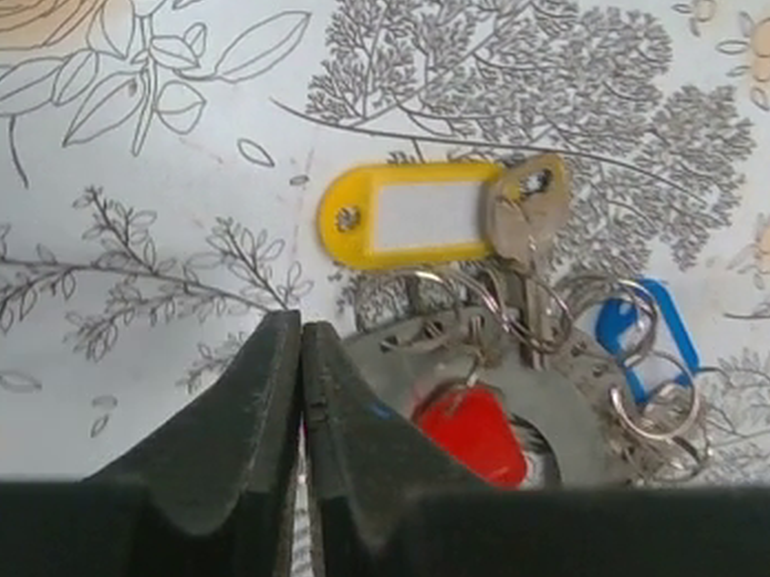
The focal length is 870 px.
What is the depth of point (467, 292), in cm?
20.2
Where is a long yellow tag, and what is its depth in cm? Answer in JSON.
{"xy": [386, 215], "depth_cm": 18.4}
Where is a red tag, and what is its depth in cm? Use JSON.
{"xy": [465, 418], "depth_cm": 20.8}
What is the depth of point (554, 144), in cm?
19.6
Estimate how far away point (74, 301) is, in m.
0.163
